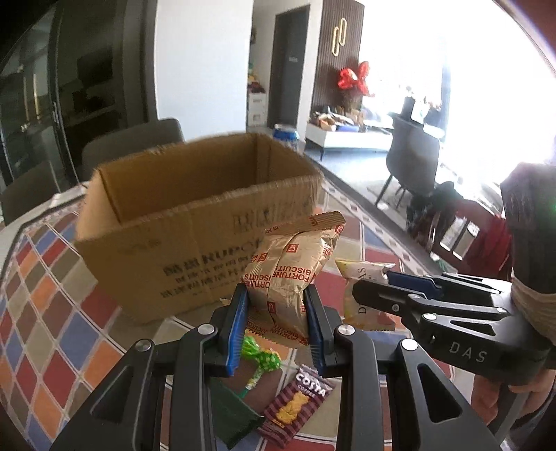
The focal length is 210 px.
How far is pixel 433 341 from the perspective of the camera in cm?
7.1

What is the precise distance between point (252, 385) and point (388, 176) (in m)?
2.68

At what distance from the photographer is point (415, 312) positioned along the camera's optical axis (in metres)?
0.10

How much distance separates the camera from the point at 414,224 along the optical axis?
579 mm

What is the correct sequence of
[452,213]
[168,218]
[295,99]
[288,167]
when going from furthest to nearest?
[295,99]
[452,213]
[288,167]
[168,218]

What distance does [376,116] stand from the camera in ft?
8.37

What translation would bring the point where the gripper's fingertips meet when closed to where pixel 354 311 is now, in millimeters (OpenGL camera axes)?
(61, -23, -19)

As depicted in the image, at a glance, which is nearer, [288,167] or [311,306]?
[311,306]

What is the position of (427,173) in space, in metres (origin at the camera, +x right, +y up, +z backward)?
(0.913, 0.376, -1.002)

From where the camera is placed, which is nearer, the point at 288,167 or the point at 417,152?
the point at 288,167

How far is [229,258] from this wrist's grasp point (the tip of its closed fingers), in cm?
8.4

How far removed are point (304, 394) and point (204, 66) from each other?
148.2 centimetres

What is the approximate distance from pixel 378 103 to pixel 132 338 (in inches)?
136.12

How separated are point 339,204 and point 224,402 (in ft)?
1.29

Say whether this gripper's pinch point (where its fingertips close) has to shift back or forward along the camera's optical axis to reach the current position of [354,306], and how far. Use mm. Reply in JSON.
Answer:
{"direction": "forward", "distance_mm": 19}

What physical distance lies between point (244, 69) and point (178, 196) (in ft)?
4.21

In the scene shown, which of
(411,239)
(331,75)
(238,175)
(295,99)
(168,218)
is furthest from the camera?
(295,99)

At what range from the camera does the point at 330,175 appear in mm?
510

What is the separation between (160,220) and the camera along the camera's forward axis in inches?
5.33

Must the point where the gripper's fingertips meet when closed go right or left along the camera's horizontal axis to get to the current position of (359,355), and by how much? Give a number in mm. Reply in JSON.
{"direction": "right", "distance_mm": 30}

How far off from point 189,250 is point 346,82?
2747 mm

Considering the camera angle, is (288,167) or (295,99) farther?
(295,99)

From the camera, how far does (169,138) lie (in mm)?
578

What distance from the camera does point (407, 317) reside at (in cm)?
10.1

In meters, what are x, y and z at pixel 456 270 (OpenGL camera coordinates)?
(0.551, -0.104, -0.470)

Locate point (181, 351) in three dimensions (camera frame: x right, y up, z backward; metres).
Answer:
(-0.034, -0.042, -0.064)

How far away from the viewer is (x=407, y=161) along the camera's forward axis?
3.659ft
